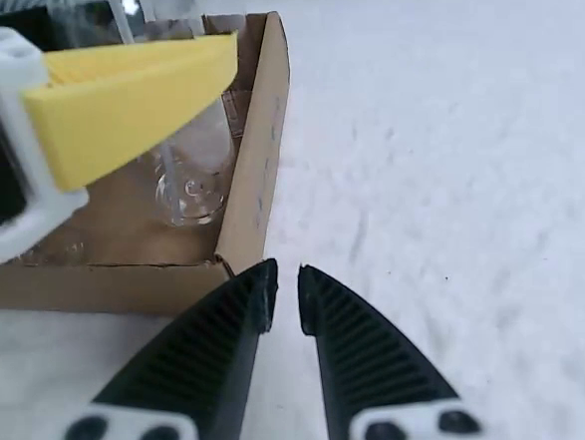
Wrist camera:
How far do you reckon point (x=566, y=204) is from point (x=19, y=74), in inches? 8.9in
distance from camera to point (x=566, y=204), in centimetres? 21.5cm
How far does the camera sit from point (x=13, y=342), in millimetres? 217mm
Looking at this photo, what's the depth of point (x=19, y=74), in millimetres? 90mm
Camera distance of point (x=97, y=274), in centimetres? 17.2cm
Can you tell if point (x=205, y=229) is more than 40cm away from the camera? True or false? false
